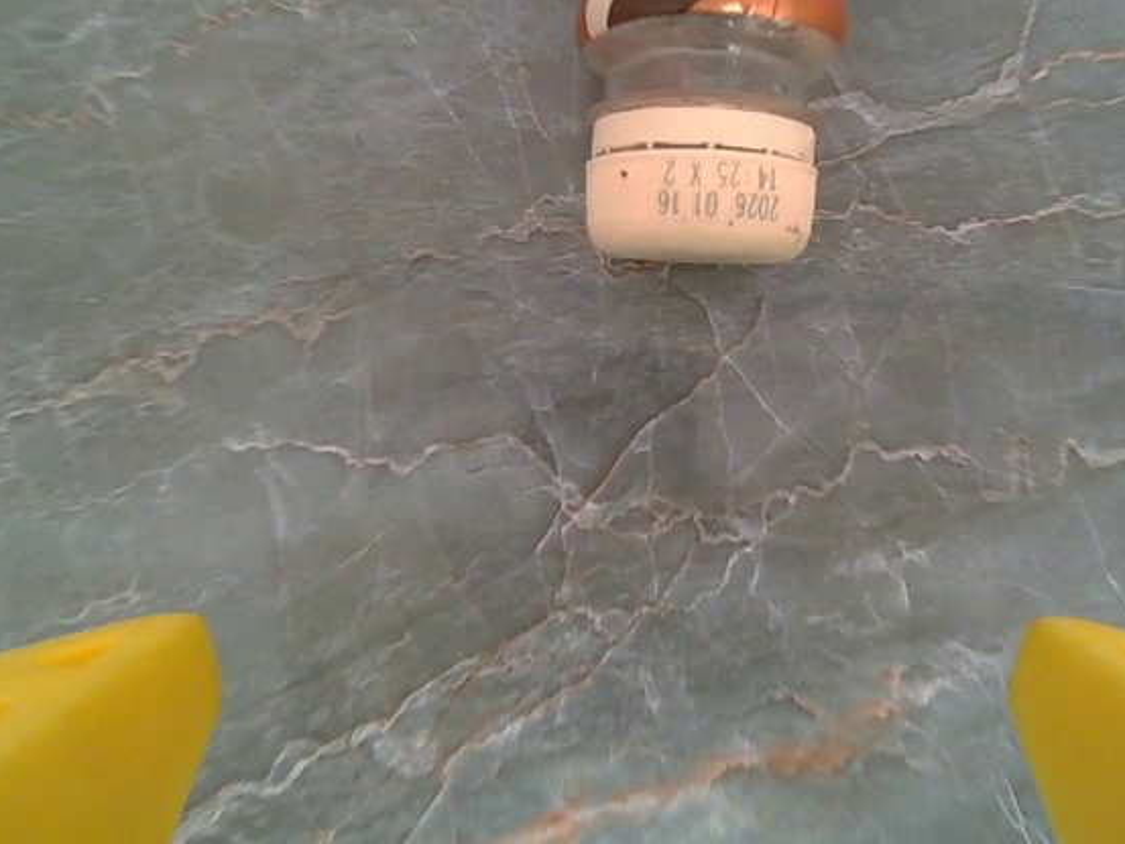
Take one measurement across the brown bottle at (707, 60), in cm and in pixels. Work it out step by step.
True size ≈ 3.3 cm
Edges: (586, 53), (830, 69)
Size in pixels = sqrt((830 - 586)^2 + (69 - 53)^2) = 245 px
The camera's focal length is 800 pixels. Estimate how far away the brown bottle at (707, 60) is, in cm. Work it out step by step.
Depth = focal length * true size / size in pixels = 800 * 3.3 / 245 = 10.8 cm
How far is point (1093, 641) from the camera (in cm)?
8.1
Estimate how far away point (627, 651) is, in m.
0.13
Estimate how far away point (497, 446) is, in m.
0.13
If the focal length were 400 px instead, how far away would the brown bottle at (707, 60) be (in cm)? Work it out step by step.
Depth = focal length * true size / size in pixels = 400 * 3.3 / 245 = 5.4 cm
